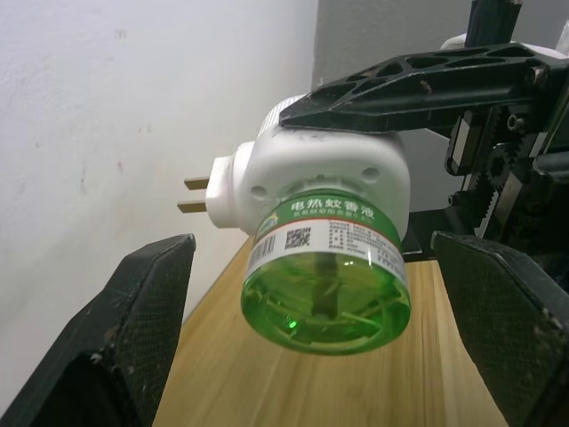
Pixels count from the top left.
In camera coordinates, the spot at pixel x=316, y=297 has a depth of 3.2 in.
Comparing the spot at pixel x=223, y=327 with the spot at pixel x=101, y=31, the object at greater depth is the spot at pixel x=223, y=327.
The actual distance between the spot at pixel x=395, y=117 and the spot at pixel x=316, y=297 is close to 2.0 in.
In camera coordinates, the spot at pixel x=395, y=117 has a depth of 3.6 in.
